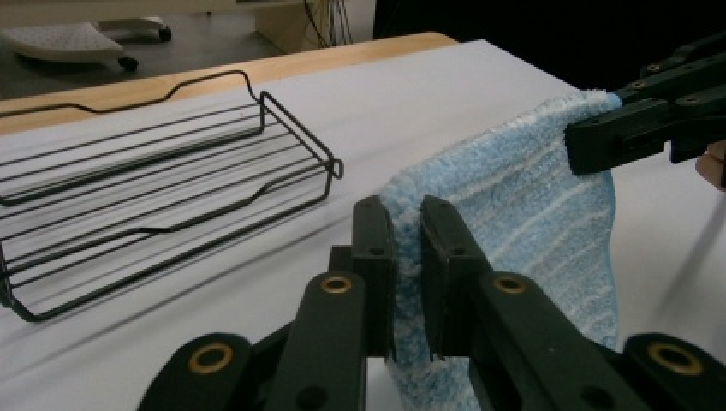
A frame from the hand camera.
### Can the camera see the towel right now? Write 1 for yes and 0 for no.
1

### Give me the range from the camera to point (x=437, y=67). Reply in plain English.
The camera sees point (x=437, y=67) at a depth of 53.7 cm.

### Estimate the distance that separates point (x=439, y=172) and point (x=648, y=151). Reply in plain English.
Between point (x=439, y=172) and point (x=648, y=151), the distance is 10.7 cm.

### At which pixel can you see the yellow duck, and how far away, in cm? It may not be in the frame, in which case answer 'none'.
none

